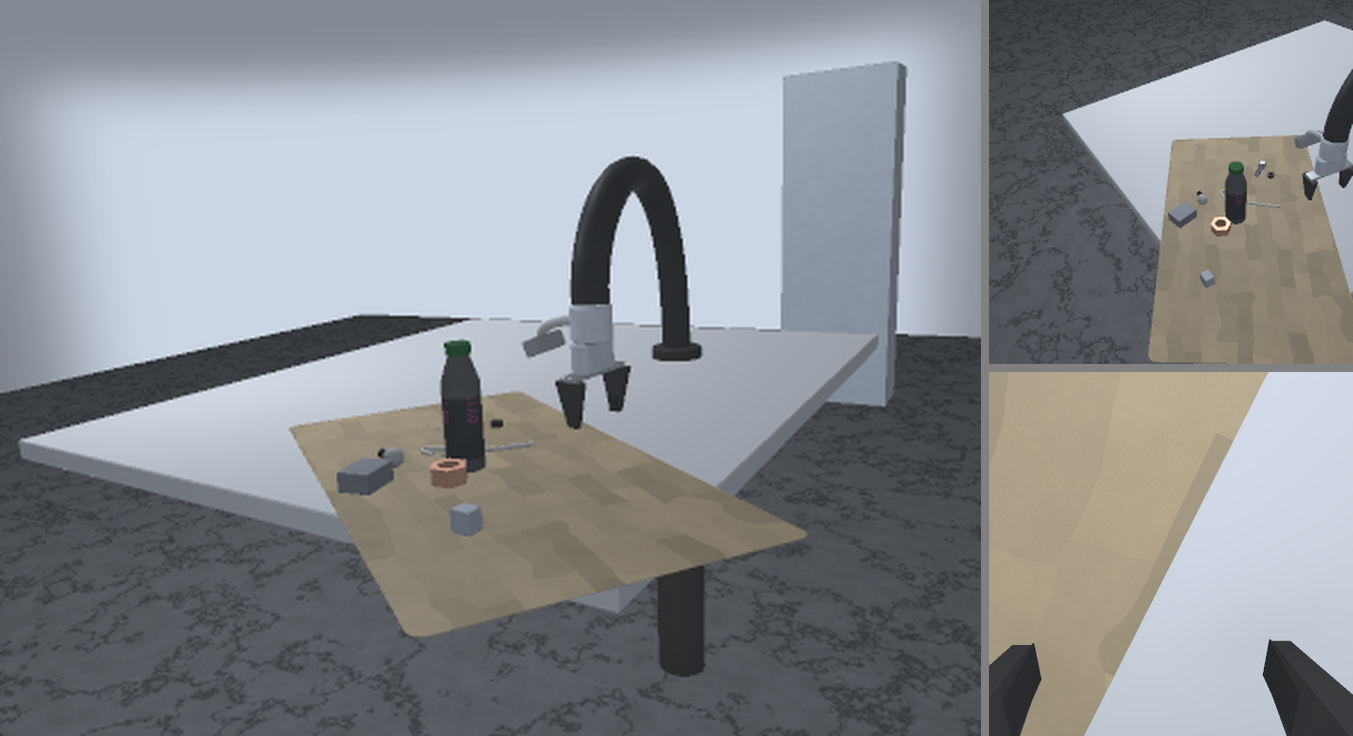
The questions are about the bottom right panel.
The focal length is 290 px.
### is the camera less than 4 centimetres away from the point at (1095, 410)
No

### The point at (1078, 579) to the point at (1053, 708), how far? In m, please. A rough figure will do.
0.06

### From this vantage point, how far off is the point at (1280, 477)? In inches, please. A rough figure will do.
4

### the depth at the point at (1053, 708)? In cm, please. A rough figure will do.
12

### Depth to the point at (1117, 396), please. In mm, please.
81

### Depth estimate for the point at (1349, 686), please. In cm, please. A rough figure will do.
13

